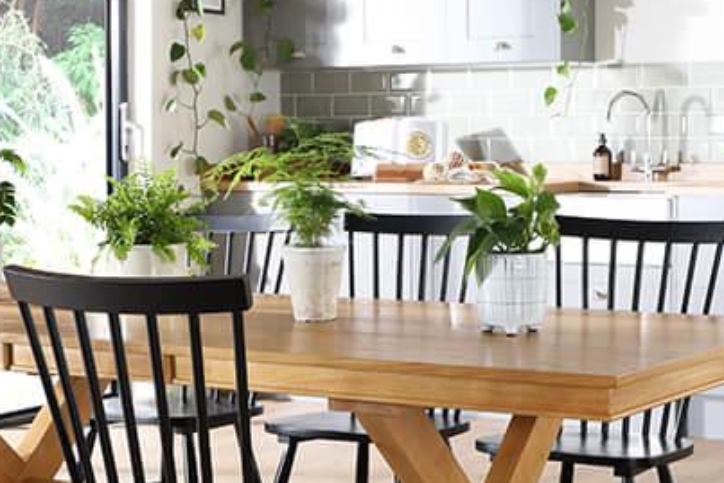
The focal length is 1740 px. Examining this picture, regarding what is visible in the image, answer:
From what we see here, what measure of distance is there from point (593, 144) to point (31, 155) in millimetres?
2235

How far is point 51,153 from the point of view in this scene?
6.75 meters

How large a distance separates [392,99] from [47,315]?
16.6 feet

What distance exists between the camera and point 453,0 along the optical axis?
23.1 feet

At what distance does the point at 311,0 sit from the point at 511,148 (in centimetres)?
106

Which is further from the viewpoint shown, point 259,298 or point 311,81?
point 311,81

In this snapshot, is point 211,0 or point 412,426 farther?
point 211,0

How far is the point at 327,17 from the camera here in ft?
24.3

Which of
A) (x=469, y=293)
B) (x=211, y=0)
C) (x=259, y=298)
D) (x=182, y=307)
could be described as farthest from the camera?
(x=211, y=0)

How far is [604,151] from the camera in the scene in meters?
6.82

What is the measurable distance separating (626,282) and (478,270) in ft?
10.8

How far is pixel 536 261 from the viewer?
3286 mm

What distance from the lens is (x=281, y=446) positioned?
20.0ft

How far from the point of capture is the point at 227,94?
7.52 metres

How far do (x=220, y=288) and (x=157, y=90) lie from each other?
4753 mm

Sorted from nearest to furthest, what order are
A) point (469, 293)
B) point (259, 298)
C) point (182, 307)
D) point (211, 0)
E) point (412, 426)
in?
1. point (182, 307)
2. point (412, 426)
3. point (259, 298)
4. point (469, 293)
5. point (211, 0)

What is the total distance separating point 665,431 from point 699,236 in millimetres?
528

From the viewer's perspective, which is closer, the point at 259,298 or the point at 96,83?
the point at 259,298

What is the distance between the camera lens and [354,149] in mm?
7210

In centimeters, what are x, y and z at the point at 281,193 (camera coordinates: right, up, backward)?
(-16, 9, -340)

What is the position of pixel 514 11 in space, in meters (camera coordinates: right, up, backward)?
(0.60, 0.91, -6.90)

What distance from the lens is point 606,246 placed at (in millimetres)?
6455

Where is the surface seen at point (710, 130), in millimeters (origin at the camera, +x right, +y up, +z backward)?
(1367, 437, -6818)
